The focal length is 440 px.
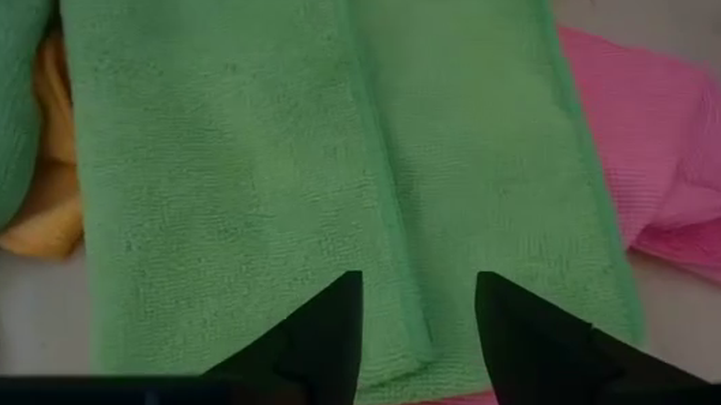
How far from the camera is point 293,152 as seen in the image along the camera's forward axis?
16.3 centimetres

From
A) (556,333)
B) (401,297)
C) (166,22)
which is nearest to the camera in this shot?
(556,333)

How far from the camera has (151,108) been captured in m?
0.166

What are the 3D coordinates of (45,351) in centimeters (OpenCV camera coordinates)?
(-11.5, 5.4, 16.5)

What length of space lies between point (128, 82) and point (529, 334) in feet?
0.529

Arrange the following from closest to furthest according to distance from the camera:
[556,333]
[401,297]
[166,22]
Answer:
[556,333] < [401,297] < [166,22]

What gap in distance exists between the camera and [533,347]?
0.242ft

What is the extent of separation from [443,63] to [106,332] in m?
0.156

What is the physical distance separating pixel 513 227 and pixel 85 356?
6.39 inches

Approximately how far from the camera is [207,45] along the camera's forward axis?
0.565 ft

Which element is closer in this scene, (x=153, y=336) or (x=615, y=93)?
(x=153, y=336)

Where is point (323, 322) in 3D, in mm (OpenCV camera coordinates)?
(-6, 20, 75)

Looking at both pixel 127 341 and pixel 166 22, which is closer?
pixel 127 341

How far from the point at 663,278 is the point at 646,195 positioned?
0.113 feet

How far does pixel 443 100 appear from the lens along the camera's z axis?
17.1 cm

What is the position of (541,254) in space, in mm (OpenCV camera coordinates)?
(64, 18, 151)

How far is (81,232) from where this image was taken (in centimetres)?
17.8

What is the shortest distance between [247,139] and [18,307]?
10.6 centimetres

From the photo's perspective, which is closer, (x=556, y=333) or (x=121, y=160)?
(x=556, y=333)

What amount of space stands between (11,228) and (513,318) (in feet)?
0.606

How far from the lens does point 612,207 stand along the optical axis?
0.154 m

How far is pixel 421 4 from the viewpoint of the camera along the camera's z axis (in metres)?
0.183

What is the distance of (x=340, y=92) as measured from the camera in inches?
6.62
